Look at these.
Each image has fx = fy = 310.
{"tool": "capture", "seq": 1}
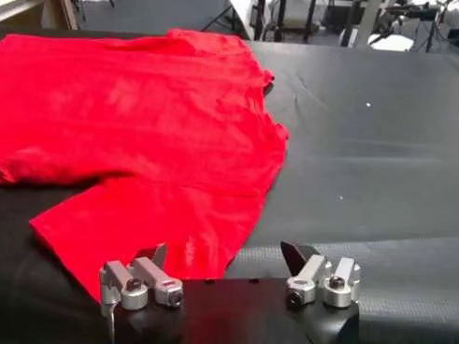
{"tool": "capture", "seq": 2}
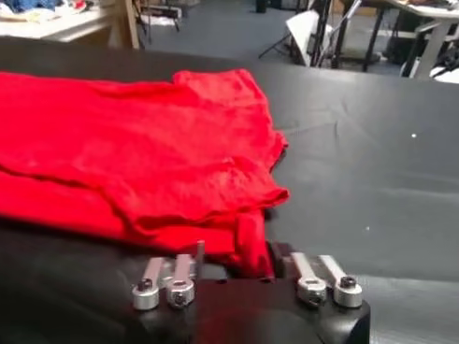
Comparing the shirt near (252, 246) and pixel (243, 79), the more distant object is pixel (243, 79).
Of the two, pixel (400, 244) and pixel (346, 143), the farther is pixel (346, 143).
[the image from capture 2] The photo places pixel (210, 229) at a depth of 26.6 cm.
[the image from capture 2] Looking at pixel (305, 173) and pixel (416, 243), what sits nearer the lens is pixel (416, 243).
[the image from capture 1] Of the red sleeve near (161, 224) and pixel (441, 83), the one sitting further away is pixel (441, 83).
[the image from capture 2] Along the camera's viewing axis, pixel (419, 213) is 31.8 cm out.
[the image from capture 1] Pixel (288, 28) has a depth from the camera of 339.9 cm.
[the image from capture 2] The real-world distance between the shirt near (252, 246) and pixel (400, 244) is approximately 14.0 cm.
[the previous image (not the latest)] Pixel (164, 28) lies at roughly 324.8 cm from the camera.
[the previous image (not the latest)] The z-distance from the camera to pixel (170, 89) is 42.5 cm.
